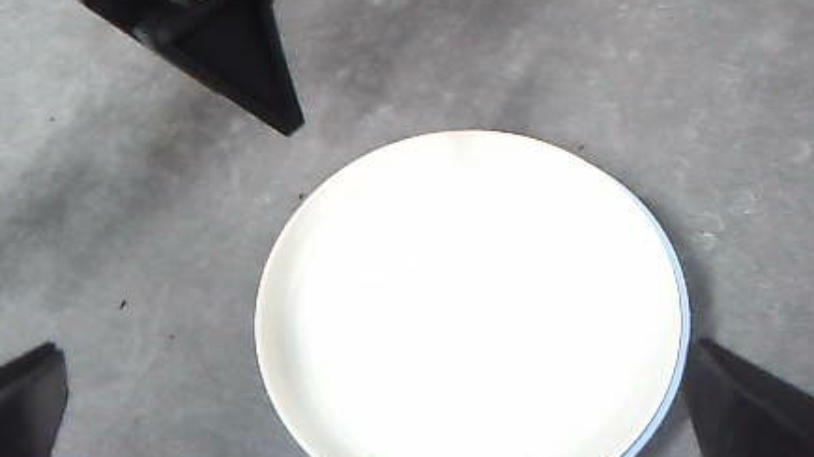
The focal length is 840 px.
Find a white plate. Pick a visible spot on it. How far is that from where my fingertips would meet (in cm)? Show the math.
Where the fingertips would meet: at (380, 368), depth ~ 12.3 cm
White plate: at (474, 323), depth ~ 42.9 cm
Forward = object depth - fingertip depth = 42.9 - 12.3 = 30.6 cm
Right of the fingertips ~ 5.0 cm
Down from the fingertips ~ 5.0 cm
Distance = sqrt(forward**2 + right**2 + down**2) = sqrt(30.6**2 + 5.0**2 + 5.0**2) = 31.4 cm
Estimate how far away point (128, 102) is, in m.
0.59
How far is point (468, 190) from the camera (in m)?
0.47
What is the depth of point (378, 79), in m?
0.55
